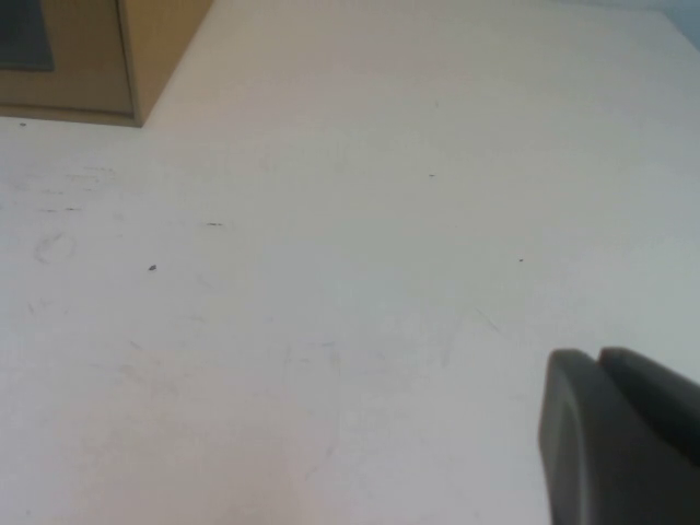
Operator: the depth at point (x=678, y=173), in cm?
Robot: approximately 43.7 cm
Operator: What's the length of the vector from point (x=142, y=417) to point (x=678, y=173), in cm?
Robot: approximately 36.7 cm
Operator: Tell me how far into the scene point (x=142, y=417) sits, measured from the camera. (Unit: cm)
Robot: approximately 26.6 cm
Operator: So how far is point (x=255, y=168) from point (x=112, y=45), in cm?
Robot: approximately 11.1 cm
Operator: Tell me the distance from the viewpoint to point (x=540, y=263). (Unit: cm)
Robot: approximately 35.6 cm
